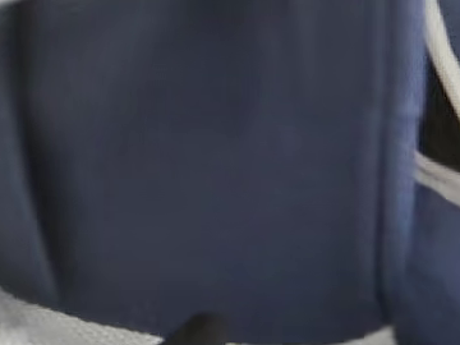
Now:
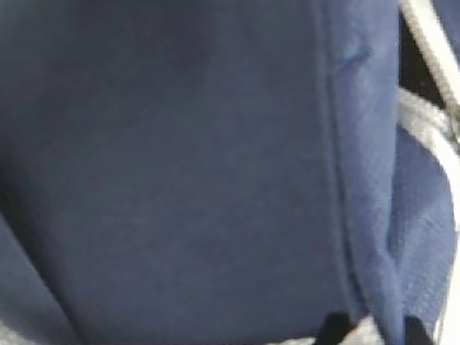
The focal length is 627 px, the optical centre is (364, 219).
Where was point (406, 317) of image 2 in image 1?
moved
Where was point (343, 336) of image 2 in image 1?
on the gripper
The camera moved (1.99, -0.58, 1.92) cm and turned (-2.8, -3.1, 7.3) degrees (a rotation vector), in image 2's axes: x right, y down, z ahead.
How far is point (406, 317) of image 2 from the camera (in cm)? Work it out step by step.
Same point in image 1: it moved, so can't triangulate
Depth by eye ≈ 11.8 cm
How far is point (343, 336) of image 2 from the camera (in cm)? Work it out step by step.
Same point in image 1: it moves with the camera, so can't triangulate
Depth by eye ≈ 10.6 cm
